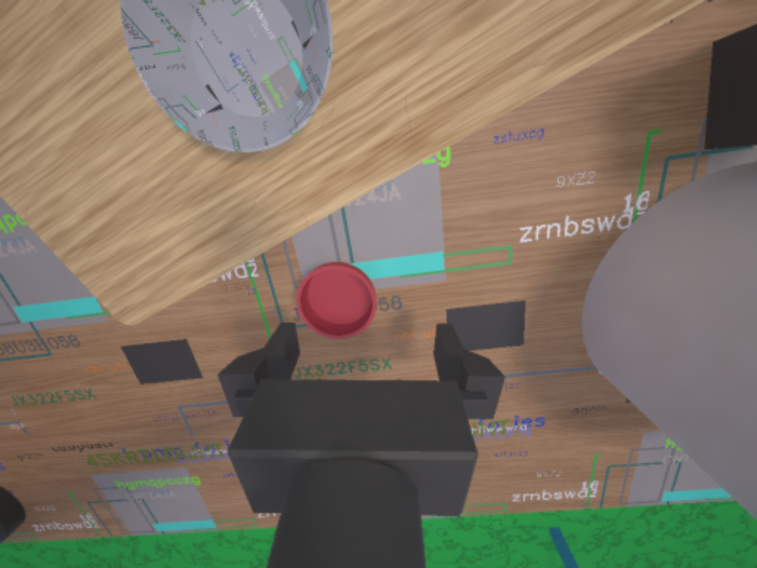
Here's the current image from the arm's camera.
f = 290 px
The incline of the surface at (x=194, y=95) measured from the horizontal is 47°.
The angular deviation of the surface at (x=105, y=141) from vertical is 90°.
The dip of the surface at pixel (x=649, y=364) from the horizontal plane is 90°.
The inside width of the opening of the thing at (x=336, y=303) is 4.9 cm.
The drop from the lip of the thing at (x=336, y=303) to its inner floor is 1.4 cm.
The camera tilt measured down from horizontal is 69°.
